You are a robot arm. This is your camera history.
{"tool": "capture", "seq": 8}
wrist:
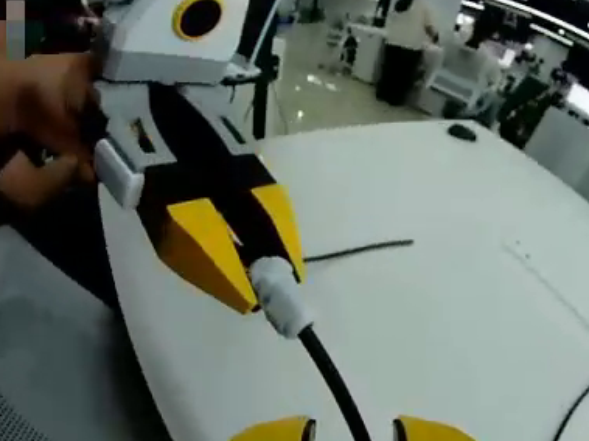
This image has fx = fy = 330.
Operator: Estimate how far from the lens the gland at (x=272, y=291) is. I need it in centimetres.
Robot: About 12.0cm.
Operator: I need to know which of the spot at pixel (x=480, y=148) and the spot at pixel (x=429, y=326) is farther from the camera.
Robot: The spot at pixel (x=480, y=148).
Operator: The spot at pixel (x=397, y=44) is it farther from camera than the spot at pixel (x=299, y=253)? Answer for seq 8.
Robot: Yes.
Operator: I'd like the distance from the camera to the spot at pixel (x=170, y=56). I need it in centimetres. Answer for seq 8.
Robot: About 14.6cm.
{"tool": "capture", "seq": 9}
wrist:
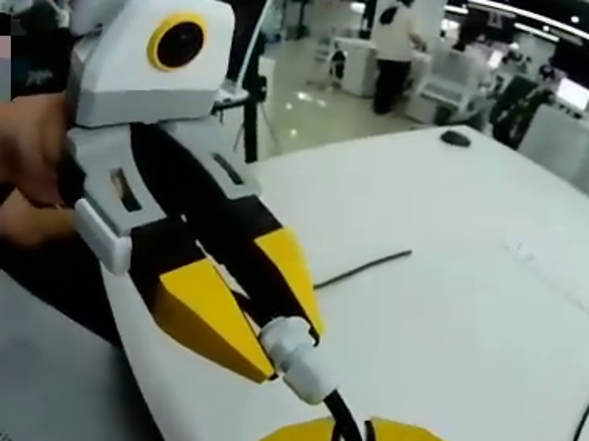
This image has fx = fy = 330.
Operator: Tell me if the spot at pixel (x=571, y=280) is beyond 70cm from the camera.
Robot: No.
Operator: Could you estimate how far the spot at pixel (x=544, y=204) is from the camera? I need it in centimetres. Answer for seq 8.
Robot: About 65.8cm.
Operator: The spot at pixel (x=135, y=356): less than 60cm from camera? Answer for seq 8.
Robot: Yes.
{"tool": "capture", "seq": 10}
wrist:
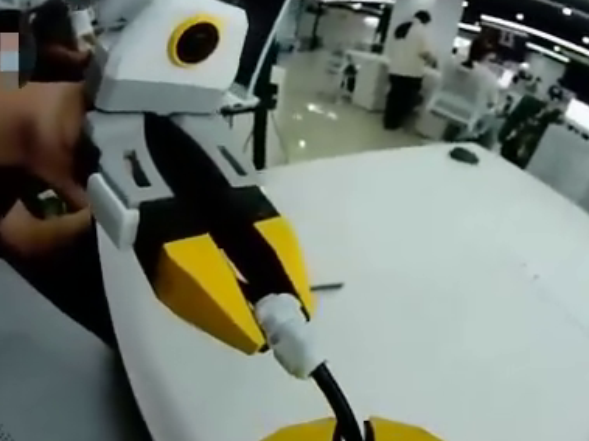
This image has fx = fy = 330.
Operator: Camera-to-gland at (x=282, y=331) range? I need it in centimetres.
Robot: About 10.9cm.
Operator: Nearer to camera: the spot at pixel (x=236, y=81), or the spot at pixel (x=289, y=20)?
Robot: The spot at pixel (x=236, y=81).
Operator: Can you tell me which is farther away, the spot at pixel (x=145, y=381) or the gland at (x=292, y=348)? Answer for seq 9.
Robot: The spot at pixel (x=145, y=381).
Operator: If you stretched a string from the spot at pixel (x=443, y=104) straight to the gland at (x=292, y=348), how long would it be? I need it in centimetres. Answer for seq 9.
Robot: About 303.3cm.
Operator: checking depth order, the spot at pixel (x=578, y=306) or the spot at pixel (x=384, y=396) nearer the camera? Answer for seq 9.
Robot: The spot at pixel (x=384, y=396).
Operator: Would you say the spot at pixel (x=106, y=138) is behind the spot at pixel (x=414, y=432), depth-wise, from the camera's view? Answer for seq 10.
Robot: Yes.
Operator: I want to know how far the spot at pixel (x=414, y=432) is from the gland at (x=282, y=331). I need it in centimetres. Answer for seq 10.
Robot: About 5.5cm.
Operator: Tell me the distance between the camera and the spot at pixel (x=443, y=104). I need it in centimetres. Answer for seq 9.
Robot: About 261.0cm.
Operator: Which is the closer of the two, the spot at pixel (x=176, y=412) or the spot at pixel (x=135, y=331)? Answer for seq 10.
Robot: The spot at pixel (x=176, y=412).
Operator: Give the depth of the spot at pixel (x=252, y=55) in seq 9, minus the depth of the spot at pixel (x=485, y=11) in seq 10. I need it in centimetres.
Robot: -383.1cm.
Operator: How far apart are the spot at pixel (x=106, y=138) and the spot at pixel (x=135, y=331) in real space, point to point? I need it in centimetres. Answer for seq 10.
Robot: About 27.2cm.
